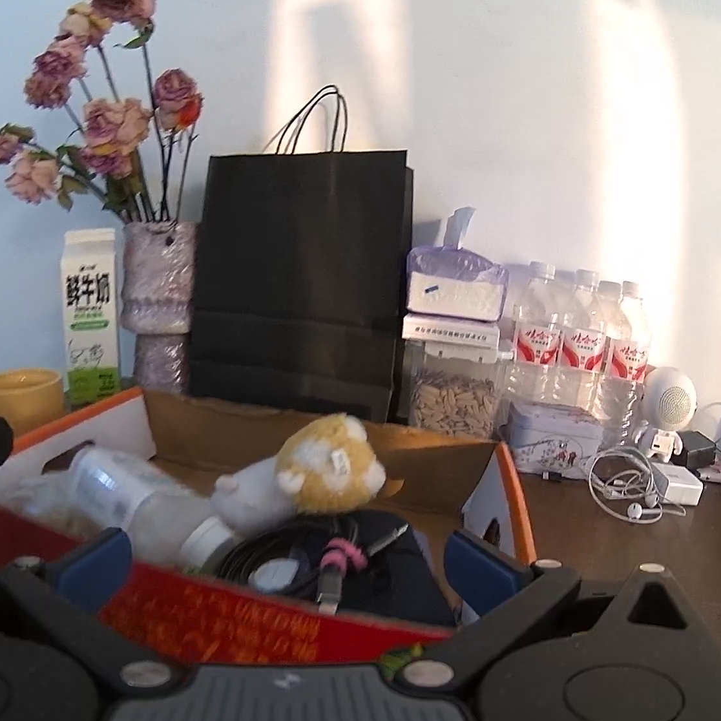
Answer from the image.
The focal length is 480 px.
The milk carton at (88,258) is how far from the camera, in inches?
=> 21.8 inches.
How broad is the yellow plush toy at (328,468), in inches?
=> 2.2 inches.
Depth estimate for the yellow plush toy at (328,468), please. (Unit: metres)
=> 0.252 metres.
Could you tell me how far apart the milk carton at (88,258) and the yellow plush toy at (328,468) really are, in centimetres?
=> 47.2 centimetres.
